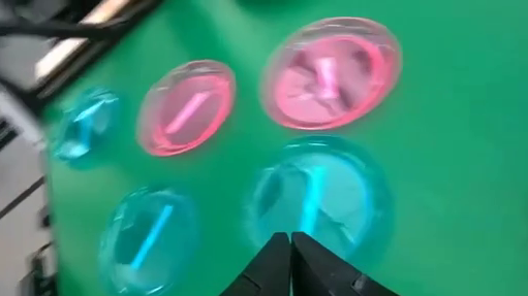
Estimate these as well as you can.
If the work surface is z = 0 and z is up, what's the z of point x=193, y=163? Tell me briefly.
Its height is 0.000 metres.

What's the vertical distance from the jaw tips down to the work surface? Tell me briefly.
I'd estimate 0.218 metres.

